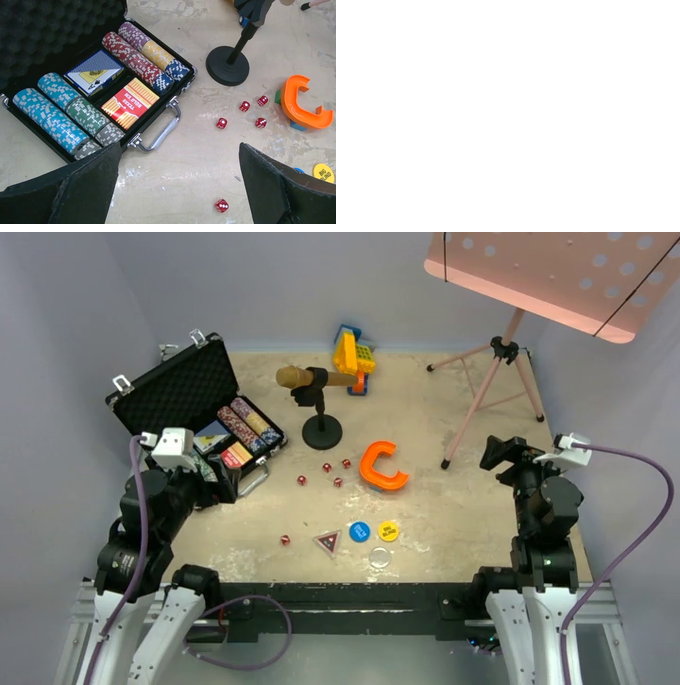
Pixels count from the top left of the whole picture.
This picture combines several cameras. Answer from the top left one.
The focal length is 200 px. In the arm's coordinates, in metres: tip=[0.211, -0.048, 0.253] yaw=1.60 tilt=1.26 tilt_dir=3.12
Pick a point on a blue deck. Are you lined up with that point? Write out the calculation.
Blue deck: pixel (94, 71)
Spot straight below the gripper: (160, 179)
Offset right in the picture ≈ -0.145 m
Offset up in the picture ≈ 0.194 m
Picture right, in the arm's axes = (cos(yaw), sin(yaw)) = (cos(1.60), sin(1.60)) = (-0.029, 1.000)
Picture up, in the arm's axes = (-sin(yaw), cos(yaw)) = (-1.000, -0.029)
Move = offset right × picture right + offset up × picture up = -0.145 × (-0.029, 1.000) + 0.194 × (-1.000, -0.029) = (-0.190, -0.151) m
Target = tip + move = (0.211, -0.048) + (-0.190, -0.151) = (0.021, -0.199) m
Distance to move = √((-0.190)² + (-0.151)²) = 0.243 m
Lined up (within 0.02 m)? 0.243 ≥ 0.02, so no
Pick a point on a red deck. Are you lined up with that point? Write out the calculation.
Red deck: pixel (130, 103)
Spot straight below the gripper: (160, 179)
Offset right in the picture ≈ -0.069 m
Offset up in the picture ≈ 0.135 m
Picture right, in the arm's axes = (cos(yaw), sin(yaw)) = (cos(1.60), sin(1.60)) = (-0.029, 1.000)
Picture up, in the arm's axes = (-sin(yaw), cos(yaw)) = (-1.000, -0.029)
Move = offset right × picture right + offset up × picture up = -0.069 × (-0.029, 1.000) + 0.135 × (-1.000, -0.029) = (-0.133, -0.073) m
Target = tip + move = (0.211, -0.048) + (-0.133, -0.073) = (0.078, -0.121) m
Distance to move = √((-0.133)² + (-0.073)²) = 0.152 m
Lined up (within 0.02 m)? 0.152 ≥ 0.02, so no
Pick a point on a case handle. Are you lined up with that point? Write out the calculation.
Case handle: pixel (160, 135)
Spot straight below the gripper: (160, 179)
Offset right in the picture ≈ -0.008 m
Offset up in the picture ≈ 0.081 m
Picture right, in the arm's axes = (cos(yaw), sin(yaw)) = (cos(1.60), sin(1.60)) = (-0.029, 1.000)
Picture up, in the arm's axes = (-sin(yaw), cos(yaw)) = (-1.000, -0.029)
Move = offset right × picture right + offset up × picture up = -0.008 × (-0.029, 1.000) + 0.081 × (-1.000, -0.029) = (-0.081, -0.010) m
Target = tip + move = (0.211, -0.048) + (-0.081, -0.010) = (0.130, -0.058) m
Distance to move = √((-0.081)² + (-0.010)²) = 0.082 m
Lined up (within 0.02 m)? 0.082 ≥ 0.02, so no
